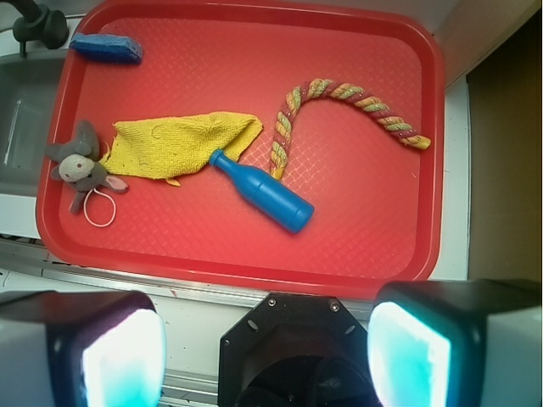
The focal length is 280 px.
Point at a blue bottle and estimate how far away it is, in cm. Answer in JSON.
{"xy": [262, 193], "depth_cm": 26.6}
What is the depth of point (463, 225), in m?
0.287
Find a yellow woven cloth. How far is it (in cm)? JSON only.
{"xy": [182, 144], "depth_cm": 27.3}
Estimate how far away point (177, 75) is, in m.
0.306
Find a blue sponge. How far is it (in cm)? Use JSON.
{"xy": [107, 47], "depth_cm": 29.5}
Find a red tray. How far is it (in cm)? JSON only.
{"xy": [374, 221], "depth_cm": 28.5}
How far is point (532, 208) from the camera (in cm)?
20.7
